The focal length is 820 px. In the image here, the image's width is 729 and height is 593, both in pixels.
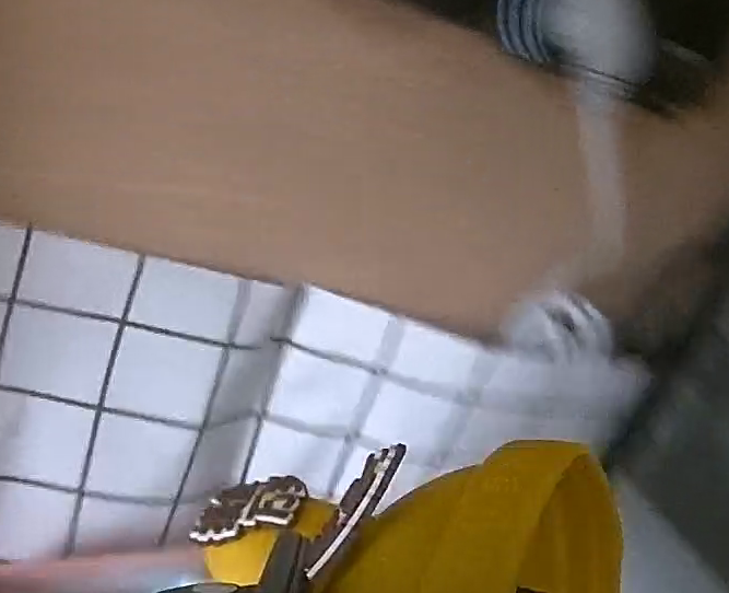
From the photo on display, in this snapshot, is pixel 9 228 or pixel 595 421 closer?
pixel 9 228

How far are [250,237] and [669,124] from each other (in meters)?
0.234

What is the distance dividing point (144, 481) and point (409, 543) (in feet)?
0.868

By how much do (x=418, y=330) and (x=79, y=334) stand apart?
15.6 centimetres

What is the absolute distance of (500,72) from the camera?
0.349m

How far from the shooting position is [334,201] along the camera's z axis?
0.349 m

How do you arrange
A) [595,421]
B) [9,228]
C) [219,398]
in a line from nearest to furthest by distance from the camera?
[9,228]
[219,398]
[595,421]

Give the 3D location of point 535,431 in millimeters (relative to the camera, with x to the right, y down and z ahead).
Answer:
(92, 72, 428)

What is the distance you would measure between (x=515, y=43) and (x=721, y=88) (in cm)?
16.2

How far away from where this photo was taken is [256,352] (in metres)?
0.362

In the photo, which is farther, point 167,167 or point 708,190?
point 708,190

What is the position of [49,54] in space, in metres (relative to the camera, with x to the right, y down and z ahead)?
(-0.110, -0.087, 0.265)

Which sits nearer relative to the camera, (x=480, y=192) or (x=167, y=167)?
(x=167, y=167)

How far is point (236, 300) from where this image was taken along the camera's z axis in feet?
1.141

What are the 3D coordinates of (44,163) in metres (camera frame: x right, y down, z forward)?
(-0.119, -0.051, 0.286)

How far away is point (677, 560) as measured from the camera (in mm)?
416

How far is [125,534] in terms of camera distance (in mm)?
348

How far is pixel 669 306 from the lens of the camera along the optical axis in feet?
1.459

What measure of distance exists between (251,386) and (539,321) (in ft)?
0.503

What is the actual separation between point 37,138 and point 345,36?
12.4 cm

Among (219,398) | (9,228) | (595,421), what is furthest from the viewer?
(595,421)

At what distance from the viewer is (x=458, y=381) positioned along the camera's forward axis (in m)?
0.397

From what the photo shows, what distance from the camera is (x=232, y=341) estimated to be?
0.354 meters
